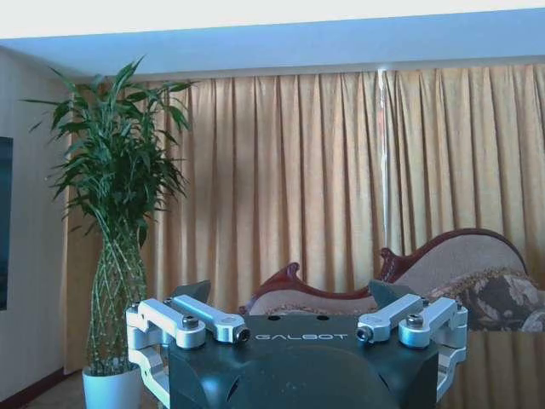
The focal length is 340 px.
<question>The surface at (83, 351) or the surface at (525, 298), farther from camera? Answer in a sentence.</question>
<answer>The surface at (83, 351) is farther.</answer>
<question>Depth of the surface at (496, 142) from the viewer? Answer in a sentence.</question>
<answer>It's 2.60 m away.</answer>
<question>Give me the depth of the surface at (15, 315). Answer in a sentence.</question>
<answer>I'd estimate 2.18 m.</answer>
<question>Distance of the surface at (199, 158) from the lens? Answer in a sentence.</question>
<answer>That's 2.70 m.</answer>
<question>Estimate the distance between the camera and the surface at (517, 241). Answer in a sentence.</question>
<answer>The surface at (517, 241) sits about 2.52 m away.</answer>
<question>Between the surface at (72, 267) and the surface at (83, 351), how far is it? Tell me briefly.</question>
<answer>Around 0.65 m, point to point.</answer>
